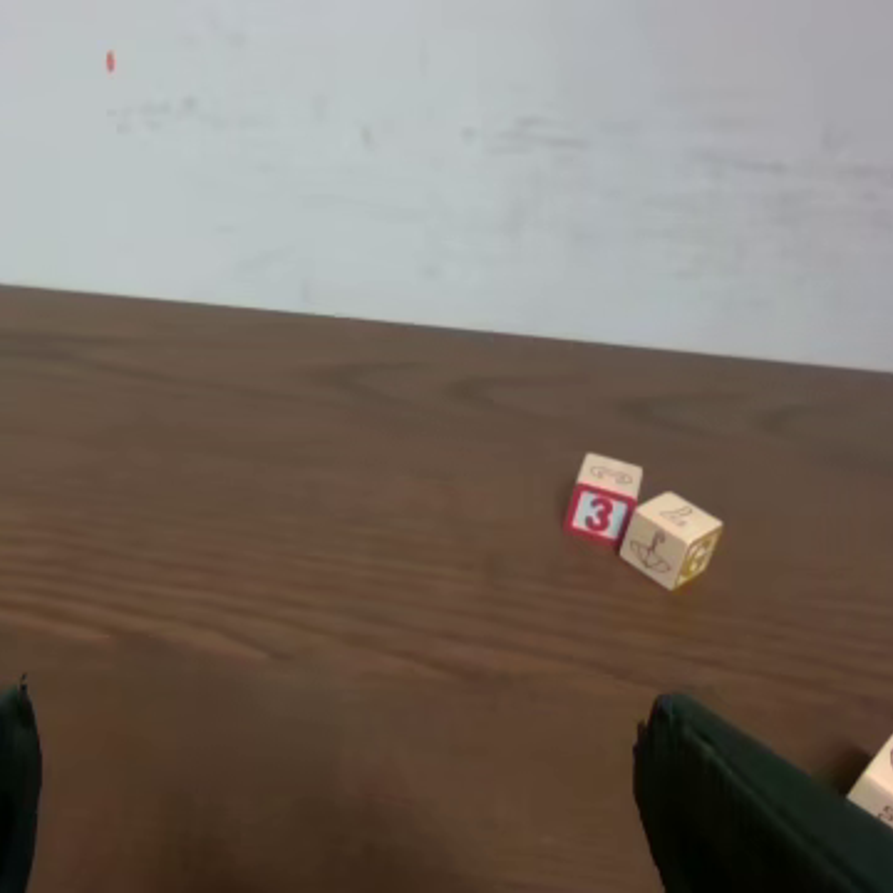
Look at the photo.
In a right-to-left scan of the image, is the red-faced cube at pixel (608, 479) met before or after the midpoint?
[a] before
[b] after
a
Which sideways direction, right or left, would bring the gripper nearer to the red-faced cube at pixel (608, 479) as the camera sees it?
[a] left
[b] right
b
